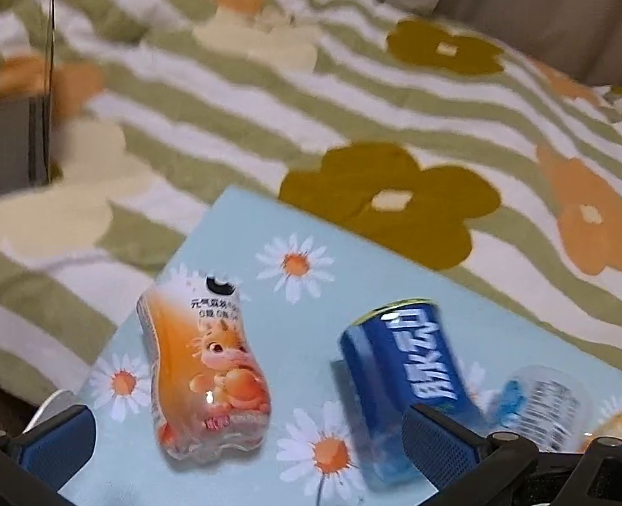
The z-distance from the camera to the point at column 55, row 327 is 51.0 centimeters.
The distance between the lens and the point at column 91, row 289 is 50.3 centimeters.
The Euclidean distance from the point at column 435, row 381 to the point at column 122, row 278 measures 39.3 centimeters.
Of the point at column 240, row 477 and the point at column 468, row 8, the one nearer the lens is the point at column 240, row 477.
The estimated distance from the point at column 468, row 8 to the point at column 306, row 499 is 135.2 centimeters.
Looking through the camera, the point at column 122, row 278 is about 50.7 centimeters away.
In this image, the depth of the point at column 306, row 499 is roughly 23.5 centimeters.
